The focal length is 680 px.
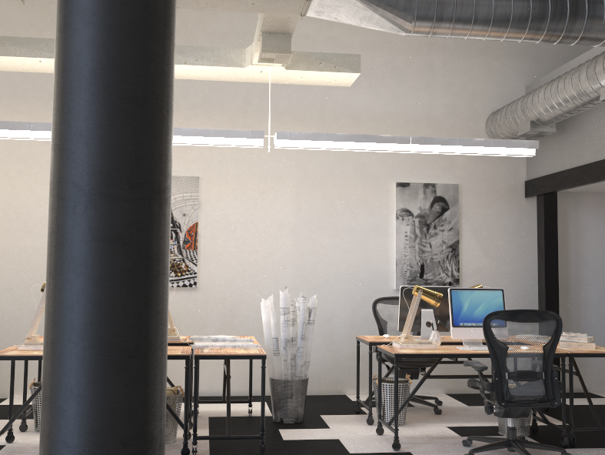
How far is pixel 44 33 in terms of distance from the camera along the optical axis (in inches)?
284

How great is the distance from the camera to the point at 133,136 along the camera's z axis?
9.30 ft

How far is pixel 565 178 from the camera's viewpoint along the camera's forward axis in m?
6.99

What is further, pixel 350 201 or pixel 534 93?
pixel 350 201

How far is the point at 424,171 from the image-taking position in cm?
771

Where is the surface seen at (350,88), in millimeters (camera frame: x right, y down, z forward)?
(543, -1554, 7645)

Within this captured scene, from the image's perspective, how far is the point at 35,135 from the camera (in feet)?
18.3

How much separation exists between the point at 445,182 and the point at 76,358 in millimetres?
5692

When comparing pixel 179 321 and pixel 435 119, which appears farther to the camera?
pixel 435 119

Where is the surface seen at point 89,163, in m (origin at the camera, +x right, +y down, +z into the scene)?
(-0.88, -0.26, 2.79)

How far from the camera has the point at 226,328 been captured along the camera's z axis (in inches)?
287

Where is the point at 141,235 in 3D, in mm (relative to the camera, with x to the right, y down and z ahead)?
(-673, 32, 2843)

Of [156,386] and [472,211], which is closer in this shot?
[156,386]

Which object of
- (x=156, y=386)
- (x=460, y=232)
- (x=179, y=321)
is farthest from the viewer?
(x=460, y=232)

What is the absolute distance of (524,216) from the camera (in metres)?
7.84

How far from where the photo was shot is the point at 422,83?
777 centimetres

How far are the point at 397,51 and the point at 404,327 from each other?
3567mm

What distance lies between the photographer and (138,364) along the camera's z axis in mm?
2810

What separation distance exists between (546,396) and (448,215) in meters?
3.14

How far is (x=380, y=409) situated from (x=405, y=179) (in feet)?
9.60

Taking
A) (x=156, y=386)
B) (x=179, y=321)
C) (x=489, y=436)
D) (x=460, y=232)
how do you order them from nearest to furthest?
(x=156, y=386)
(x=489, y=436)
(x=179, y=321)
(x=460, y=232)

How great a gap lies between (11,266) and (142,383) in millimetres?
4815

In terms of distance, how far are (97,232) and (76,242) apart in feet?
0.31
